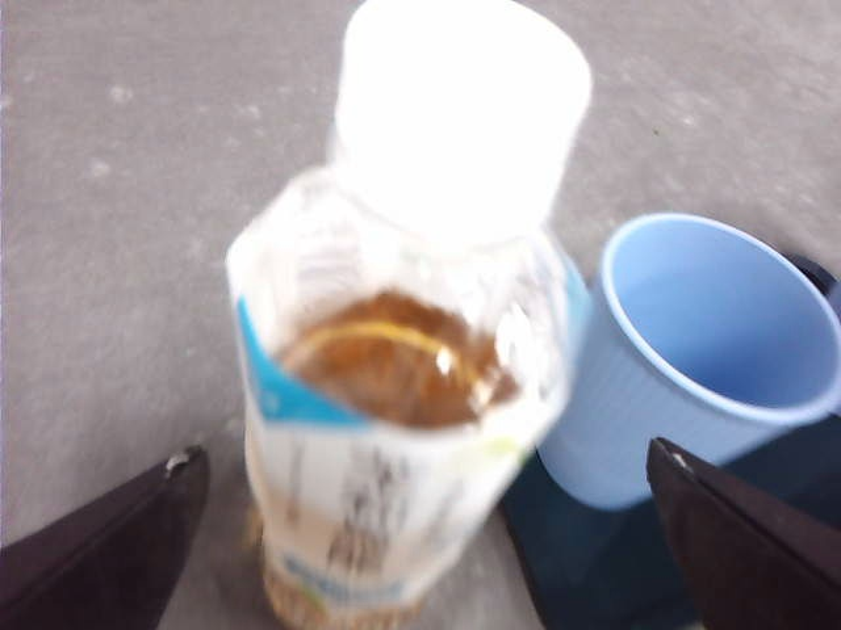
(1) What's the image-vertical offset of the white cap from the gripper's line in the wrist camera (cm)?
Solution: Offset is 7.1 cm up.
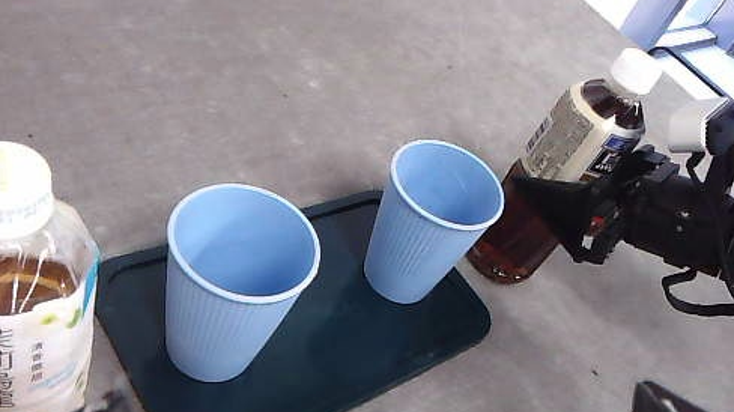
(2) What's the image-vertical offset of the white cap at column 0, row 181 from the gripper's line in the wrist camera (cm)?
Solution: Offset is 1.0 cm up.
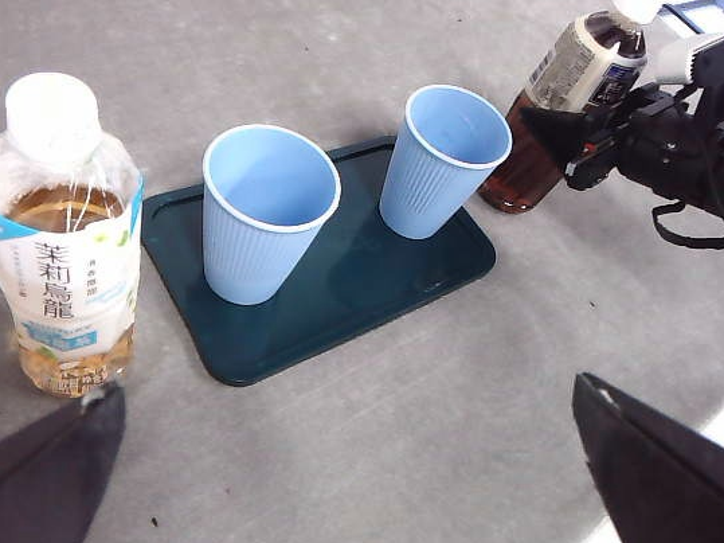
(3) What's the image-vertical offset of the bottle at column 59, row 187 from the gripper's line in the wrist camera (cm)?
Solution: Offset is 1.0 cm up.
